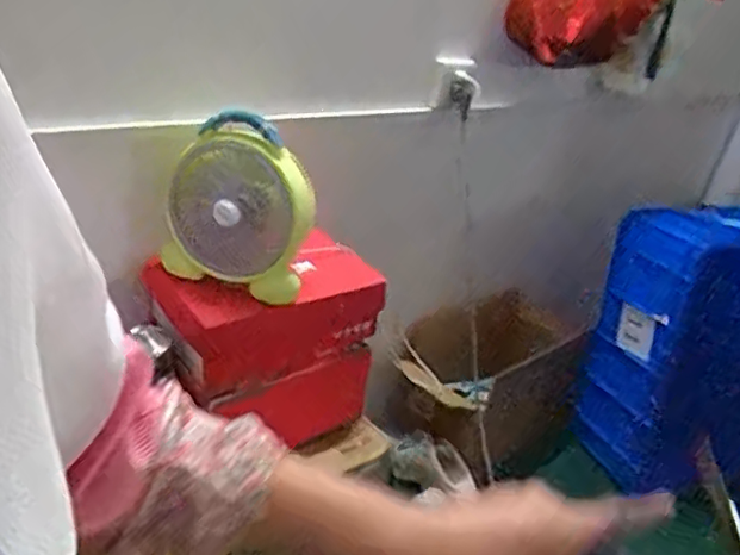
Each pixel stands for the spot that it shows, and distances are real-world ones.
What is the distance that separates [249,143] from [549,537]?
0.742m

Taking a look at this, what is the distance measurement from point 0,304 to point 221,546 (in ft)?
3.259

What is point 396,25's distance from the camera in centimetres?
146.1

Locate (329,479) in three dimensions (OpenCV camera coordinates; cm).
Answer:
(-2.2, 11.2, 40.1)

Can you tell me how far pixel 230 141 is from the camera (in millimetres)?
1006

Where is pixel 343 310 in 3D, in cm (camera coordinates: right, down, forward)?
(-4.2, 5.2, 115.8)

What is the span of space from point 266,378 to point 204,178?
327 mm

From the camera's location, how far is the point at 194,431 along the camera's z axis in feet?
1.294

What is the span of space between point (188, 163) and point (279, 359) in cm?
33.3

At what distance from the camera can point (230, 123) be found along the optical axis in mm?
1005

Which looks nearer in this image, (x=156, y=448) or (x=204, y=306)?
(x=156, y=448)

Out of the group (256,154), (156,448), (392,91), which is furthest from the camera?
(392,91)

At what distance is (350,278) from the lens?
1174 mm

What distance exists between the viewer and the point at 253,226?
3.390 feet

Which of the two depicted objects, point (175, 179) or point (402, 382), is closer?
point (175, 179)

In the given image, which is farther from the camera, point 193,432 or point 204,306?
point 204,306

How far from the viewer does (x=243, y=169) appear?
101.0cm

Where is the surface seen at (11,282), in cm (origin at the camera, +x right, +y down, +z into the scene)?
(-10.5, 0.2, 21.2)

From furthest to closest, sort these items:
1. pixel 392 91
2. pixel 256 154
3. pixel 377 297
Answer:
pixel 392 91
pixel 377 297
pixel 256 154

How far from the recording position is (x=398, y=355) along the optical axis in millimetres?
1579

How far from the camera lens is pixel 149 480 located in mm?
373

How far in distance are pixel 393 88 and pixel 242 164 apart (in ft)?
1.726

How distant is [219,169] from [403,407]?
711mm
